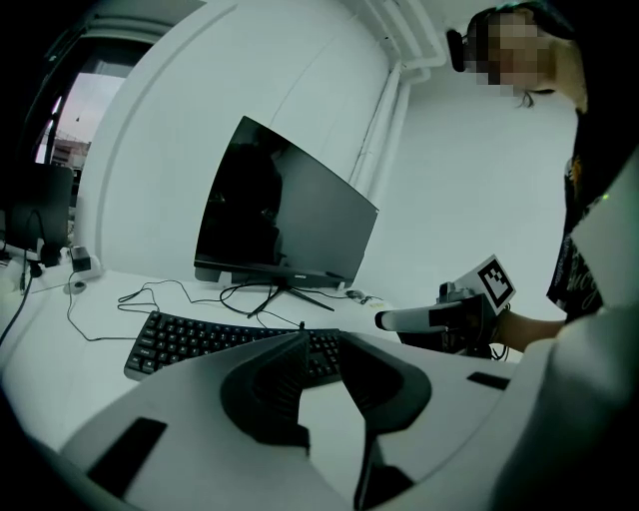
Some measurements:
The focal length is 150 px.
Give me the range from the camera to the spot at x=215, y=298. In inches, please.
14.6 inches
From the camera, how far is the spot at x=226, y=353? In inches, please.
2.4 inches
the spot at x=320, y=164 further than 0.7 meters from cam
No
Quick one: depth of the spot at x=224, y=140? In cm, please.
38.8 centimeters
